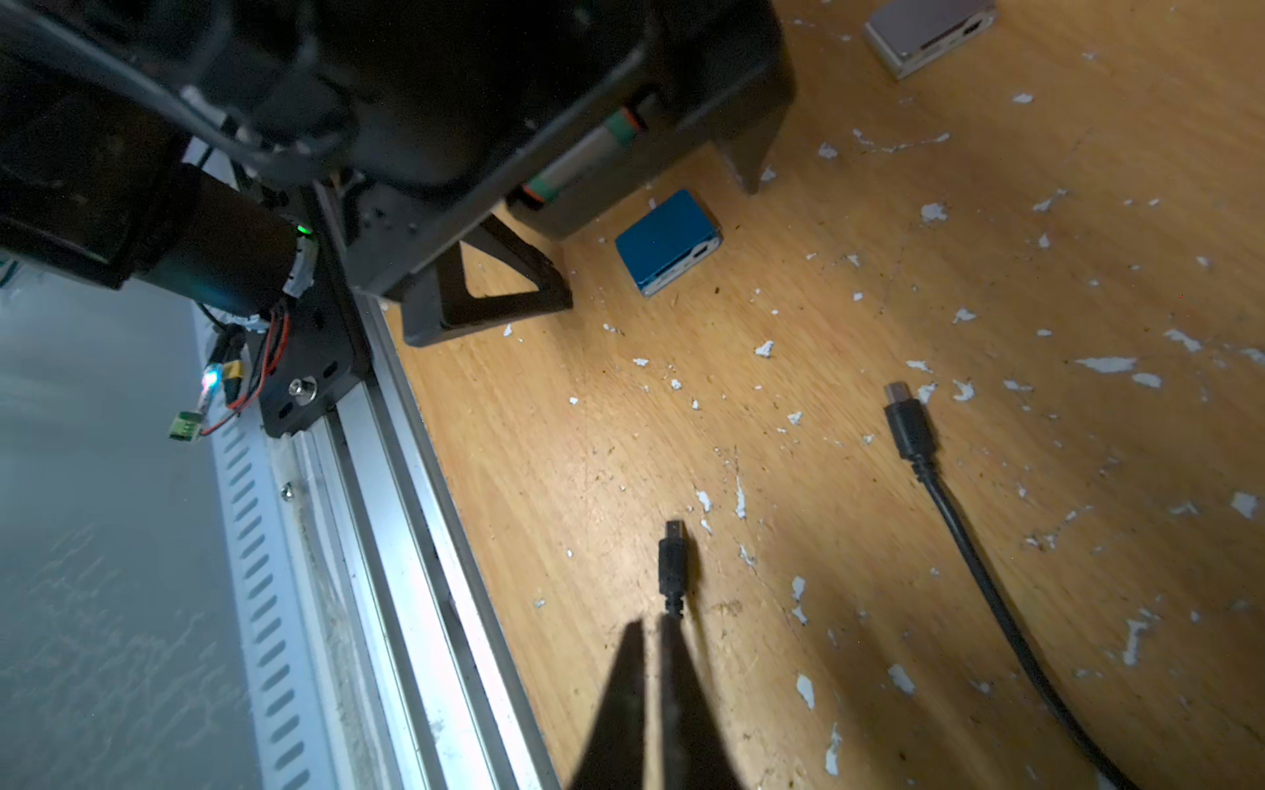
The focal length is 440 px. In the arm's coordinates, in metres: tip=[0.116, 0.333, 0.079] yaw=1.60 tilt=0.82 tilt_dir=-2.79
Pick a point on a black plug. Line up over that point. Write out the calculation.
Black plug: pixel (674, 550)
Going straight down, the gripper lands at: (642, 643)
Gap right in the image ~ -0.010 m (as if seen from straight overhead; perspective puts the point's pixel right of the landing spot)
Gap up in the image ~ 0.017 m
Image right, in the arm's axes = (cos(yaw), sin(yaw)) = (cos(1.60), sin(1.60)) = (-0.029, 1.000)
Image up, in the arm's axes = (-sin(yaw), cos(yaw)) = (-1.000, -0.029)
Move = gap right * image right + gap up * image up = -0.010 * (-0.029, 1.000) + 0.017 * (-1.000, -0.029) = (-0.017, -0.010) m
Target = tip + move = (0.116, 0.333) + (-0.017, -0.010) = (0.099, 0.323) m
Distance to move = sqrt((-0.017)**2 + (-0.010)**2) = 0.01972 m
Lined up already (within 0.02 m)? 0.01972 < 0.02, so yes
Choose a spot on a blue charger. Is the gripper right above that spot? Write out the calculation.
Blue charger: pixel (674, 237)
Going straight down, the gripper lands at: (642, 643)
Gap right in the image ~ -0.008 m (as if seen from straight overhead; perspective puts the point's pixel right of the landing spot)
Gap up in the image ~ 0.141 m
Image right, in the arm's axes = (cos(yaw), sin(yaw)) = (cos(1.60), sin(1.60)) = (-0.029, 1.000)
Image up, in the arm's axes = (-sin(yaw), cos(yaw)) = (-1.000, -0.029)
Move = gap right * image right + gap up * image up = -0.008 * (-0.029, 1.000) + 0.141 * (-1.000, -0.029) = (-0.141, -0.012) m
Target = tip + move = (0.116, 0.333) + (-0.141, -0.012) = (-0.025, 0.321) m
Distance to move = sqrt((-0.141)**2 + (-0.012)**2) = 0.142 m
Lined up (within 0.02 m)? 0.142 >= 0.02, so no
